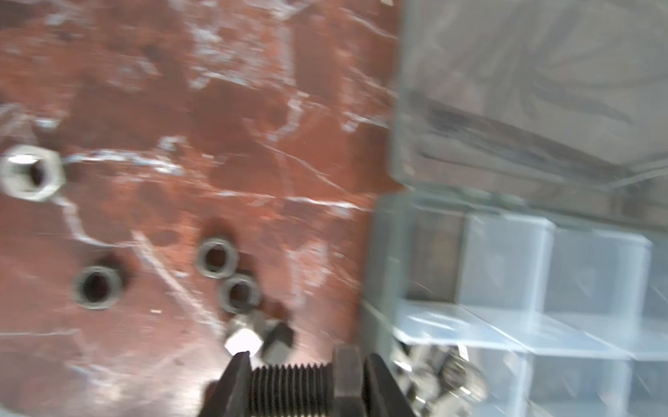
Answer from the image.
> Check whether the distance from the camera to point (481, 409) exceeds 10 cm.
Yes.
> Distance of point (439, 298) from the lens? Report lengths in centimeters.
I'd estimate 21.3 cm.
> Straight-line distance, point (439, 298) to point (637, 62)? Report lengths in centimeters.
~23.7 cm
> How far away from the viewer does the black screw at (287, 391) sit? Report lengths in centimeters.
I'd say 9.1 cm.
